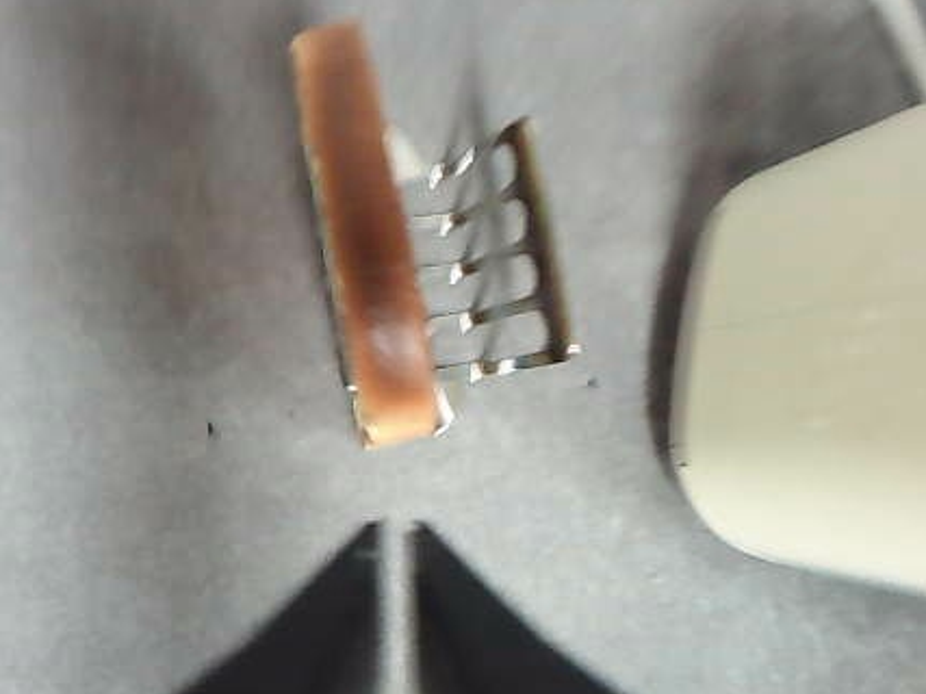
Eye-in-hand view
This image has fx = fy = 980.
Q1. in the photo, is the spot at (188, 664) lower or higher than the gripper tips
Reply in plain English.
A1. The spot at (188, 664) is lower in the photo.

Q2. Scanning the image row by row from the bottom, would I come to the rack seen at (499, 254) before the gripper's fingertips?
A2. No.

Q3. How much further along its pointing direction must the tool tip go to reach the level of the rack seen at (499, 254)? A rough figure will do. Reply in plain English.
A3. Looking down the gripper's axis, the fingertips are behind the rack seen at (499, 254) by 25 centimeters.

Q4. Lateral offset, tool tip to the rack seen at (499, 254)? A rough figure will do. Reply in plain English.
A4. Laterally, the rack seen at (499, 254) lies away from the gripper tips by 4 centimeters right.

